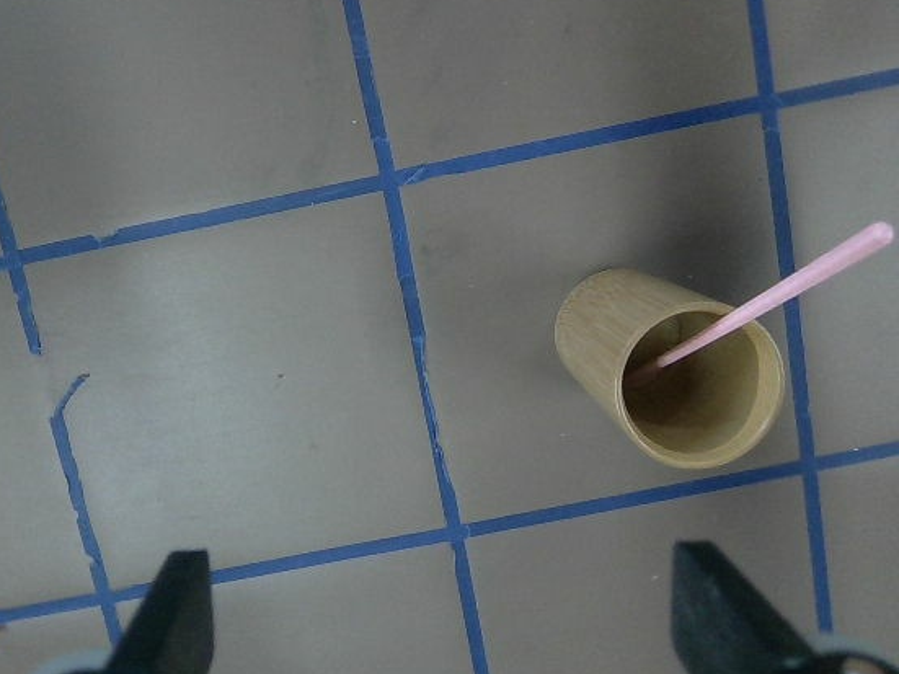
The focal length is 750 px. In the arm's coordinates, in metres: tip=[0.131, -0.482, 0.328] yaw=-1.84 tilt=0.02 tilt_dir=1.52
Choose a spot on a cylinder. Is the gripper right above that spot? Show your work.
Cylinder: at (609, 335)
Where the gripper would land: (411, 329)
Gap right in the picture ≈ 0.100 m
Gap up in the picture ≈ 0.010 m
Picture right, in the arm's axes = (cos(yaw), sin(yaw)) = (cos(-1.84), sin(-1.84)) = (-0.266, -0.964)
Picture up, in the arm's axes = (-sin(yaw), cos(yaw)) = (0.964, -0.266)
Move = gap right × picture right + gap up × picture up = 0.100 × (-0.266, -0.964) + 0.010 × (0.964, -0.266) = (-0.017, -0.099) m
New position = tip + move = (0.131, -0.482) + (-0.017, -0.099) = (0.114, -0.581) m
Distance to move = √((-0.017)² + (-0.099)²) = 0.100 m
Lined up (within 0.02 m)? 0.100 ≥ 0.02, so no
